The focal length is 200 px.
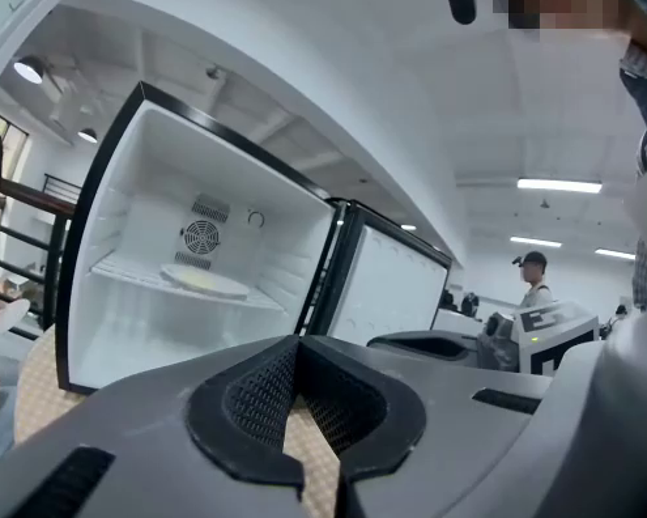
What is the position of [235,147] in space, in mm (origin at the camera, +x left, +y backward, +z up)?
(124, -240, 162)

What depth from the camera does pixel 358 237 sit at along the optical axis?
38.9 cm

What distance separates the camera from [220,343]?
449 mm

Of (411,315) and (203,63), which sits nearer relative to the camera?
(411,315)

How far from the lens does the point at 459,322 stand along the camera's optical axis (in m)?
1.37

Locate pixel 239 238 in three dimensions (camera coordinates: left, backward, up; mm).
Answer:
(216, -479, 51)

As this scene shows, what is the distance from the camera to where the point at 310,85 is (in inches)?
44.14

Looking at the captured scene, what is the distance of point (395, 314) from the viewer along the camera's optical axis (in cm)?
47.8

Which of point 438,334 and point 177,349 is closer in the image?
point 438,334

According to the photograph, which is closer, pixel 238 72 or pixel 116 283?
pixel 116 283

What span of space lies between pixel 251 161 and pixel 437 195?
347.3 cm

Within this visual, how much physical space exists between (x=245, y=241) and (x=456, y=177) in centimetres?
466.3

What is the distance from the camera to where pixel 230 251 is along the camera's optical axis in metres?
0.47

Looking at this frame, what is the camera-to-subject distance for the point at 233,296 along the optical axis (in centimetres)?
34.0

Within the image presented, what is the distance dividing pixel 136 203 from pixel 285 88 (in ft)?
4.27

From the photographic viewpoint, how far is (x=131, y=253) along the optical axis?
11.93 inches

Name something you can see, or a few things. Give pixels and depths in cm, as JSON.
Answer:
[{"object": "plate", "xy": [205, 280], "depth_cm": 33.3}]

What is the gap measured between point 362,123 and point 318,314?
1808 millimetres
